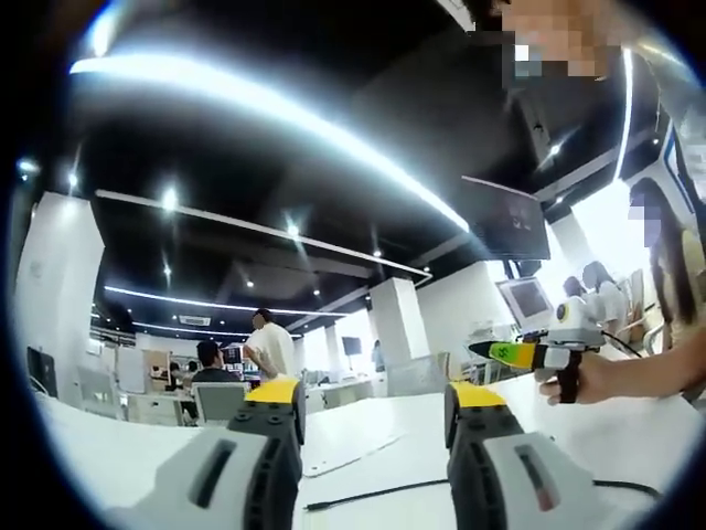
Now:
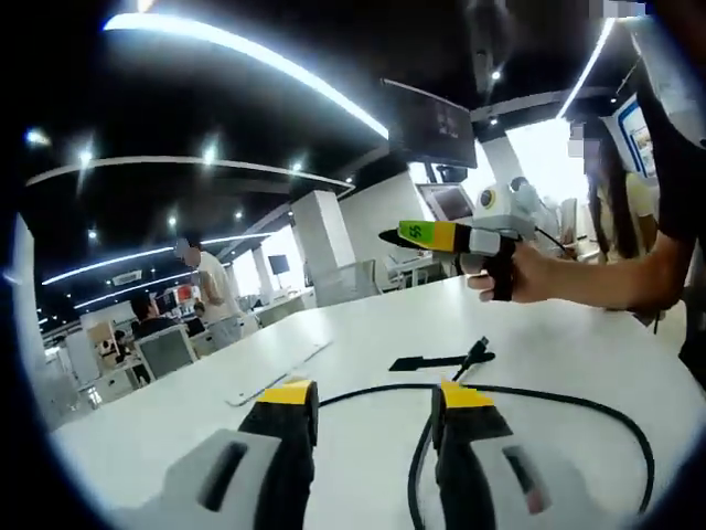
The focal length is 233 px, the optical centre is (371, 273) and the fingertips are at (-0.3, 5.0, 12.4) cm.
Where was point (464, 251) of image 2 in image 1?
[540, 367]
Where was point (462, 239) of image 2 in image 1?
[539, 357]
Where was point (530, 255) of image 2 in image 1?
[594, 361]
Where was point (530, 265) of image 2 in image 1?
[594, 370]
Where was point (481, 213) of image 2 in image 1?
[556, 326]
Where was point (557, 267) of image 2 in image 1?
[618, 368]
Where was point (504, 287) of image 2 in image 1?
[570, 393]
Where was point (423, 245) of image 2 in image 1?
[508, 364]
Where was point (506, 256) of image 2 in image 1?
[574, 366]
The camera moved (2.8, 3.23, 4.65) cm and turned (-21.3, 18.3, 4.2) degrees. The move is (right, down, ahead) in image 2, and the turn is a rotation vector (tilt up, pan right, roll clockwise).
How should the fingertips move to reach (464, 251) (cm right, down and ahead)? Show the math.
In image 1: (540, 367)
Lens distortion: too large to triangulate
Estimated depth ~ 21.2 cm
Right of the camera ~ 9.1 cm
Down from the camera ~ -2.1 cm
Offset = (right, down, depth) - fingertips = (9.1, -2.1, 21.2) - (-0.3, 5.0, 12.4) = (9.4, -7.1, 8.8) cm
Between the fingers? no
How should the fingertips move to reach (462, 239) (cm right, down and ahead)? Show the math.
In image 1: (539, 357)
Lens distortion: too large to triangulate
Estimated depth ~ 20.8 cm
Right of the camera ~ 8.7 cm
Down from the camera ~ -3.2 cm
Offset = (right, down, depth) - fingertips = (8.7, -3.2, 20.8) - (-0.3, 5.0, 12.4) = (9.0, -8.2, 8.4) cm
Between the fingers? no
